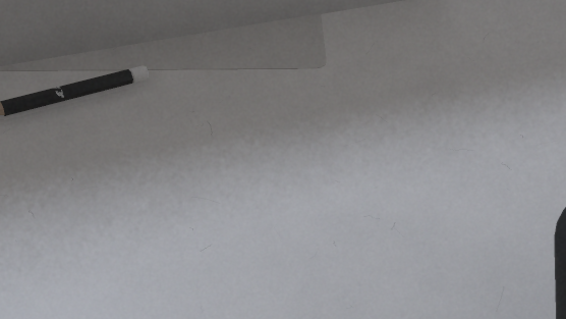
A string stretched from the pencil @ (66,92) to the point at (465,48) would measure 27.8 cm.
The distance from the camera to the pencil @ (66,92) is 64.6 cm.
The actual distance between the point at (496,235) and the point at (239,247) is close to 13.7 cm.
For the point at (496,235) versus the point at (211,75), closer to the camera is the point at (496,235).
Between the point at (211,75) and the point at (9,61), the distance is 13.7 cm.
The point at (24,102) appears at a camera distance of 63.5 cm.
Seen from the camera, the point at (9,61) lies at a depth of 68.9 cm.
The distance of the point at (24,102) from the point at (507,48) is about 33.3 cm.
